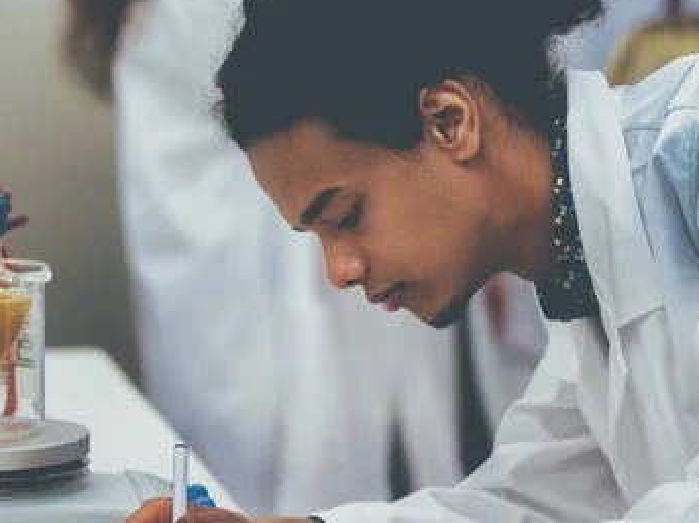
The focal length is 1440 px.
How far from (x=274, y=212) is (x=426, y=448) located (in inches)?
22.4

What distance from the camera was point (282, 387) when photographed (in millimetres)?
2887

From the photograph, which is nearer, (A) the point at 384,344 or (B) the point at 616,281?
(B) the point at 616,281

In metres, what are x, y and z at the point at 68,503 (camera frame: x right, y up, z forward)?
(-0.23, -0.20, 1.19)

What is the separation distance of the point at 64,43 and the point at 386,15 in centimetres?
173

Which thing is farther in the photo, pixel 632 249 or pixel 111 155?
pixel 111 155

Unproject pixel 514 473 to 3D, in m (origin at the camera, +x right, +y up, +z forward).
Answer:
(0.17, -0.22, 1.48)

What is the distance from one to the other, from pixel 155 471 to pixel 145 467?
23mm

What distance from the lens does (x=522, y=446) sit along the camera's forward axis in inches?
58.9

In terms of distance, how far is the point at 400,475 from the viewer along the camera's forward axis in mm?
2897

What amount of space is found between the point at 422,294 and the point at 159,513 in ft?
1.07

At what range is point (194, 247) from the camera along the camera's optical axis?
9.40 feet

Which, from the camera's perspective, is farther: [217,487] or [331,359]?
[331,359]

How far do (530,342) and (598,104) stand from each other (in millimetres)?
1745

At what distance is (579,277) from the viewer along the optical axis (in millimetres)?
1311

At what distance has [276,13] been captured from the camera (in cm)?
128

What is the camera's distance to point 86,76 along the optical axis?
287 cm

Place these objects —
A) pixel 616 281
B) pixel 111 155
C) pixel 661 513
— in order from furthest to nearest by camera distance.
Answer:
1. pixel 111 155
2. pixel 616 281
3. pixel 661 513

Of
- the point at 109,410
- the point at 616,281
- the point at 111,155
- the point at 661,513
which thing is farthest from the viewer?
the point at 111,155

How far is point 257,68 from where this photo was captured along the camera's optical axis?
128 centimetres

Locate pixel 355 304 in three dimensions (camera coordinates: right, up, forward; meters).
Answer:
(0.01, -0.09, 2.89)

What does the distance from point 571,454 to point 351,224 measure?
372mm

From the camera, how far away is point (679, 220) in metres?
1.20
